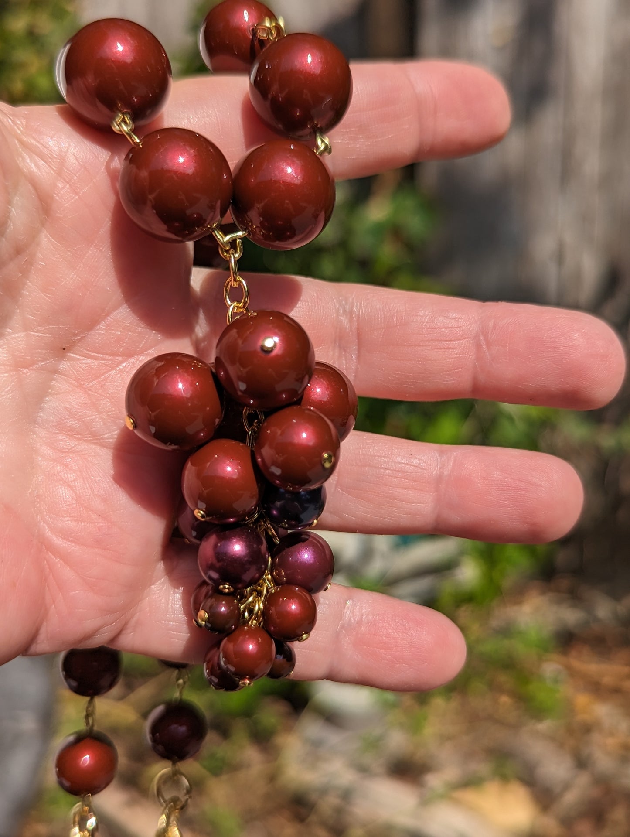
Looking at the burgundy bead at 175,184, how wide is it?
I'd estimate 0.018m.
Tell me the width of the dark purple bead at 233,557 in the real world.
It measures about 0.011m.
